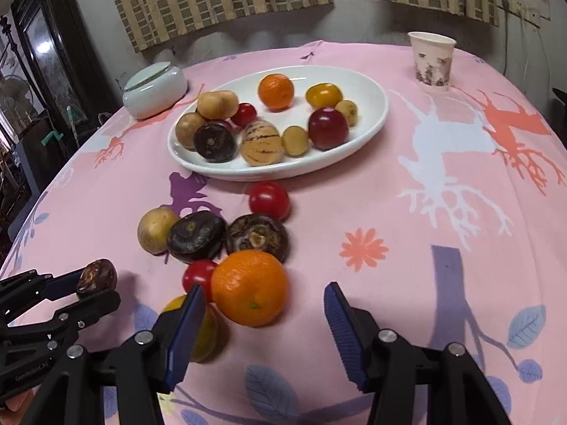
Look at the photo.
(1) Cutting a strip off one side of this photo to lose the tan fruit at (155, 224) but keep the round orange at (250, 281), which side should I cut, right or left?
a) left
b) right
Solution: a
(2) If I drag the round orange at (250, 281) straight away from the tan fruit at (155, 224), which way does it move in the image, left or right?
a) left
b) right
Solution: b
